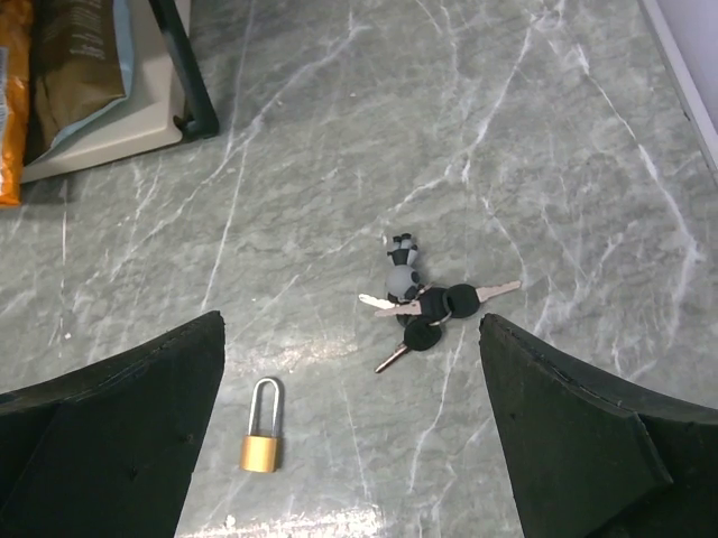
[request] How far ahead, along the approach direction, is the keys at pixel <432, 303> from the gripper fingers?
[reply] Approx. 12.1 centimeters.
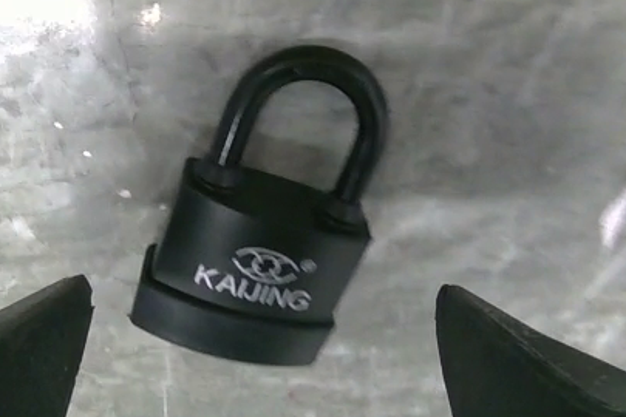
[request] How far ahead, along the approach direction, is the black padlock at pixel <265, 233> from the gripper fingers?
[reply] Approx. 1.3 centimeters.
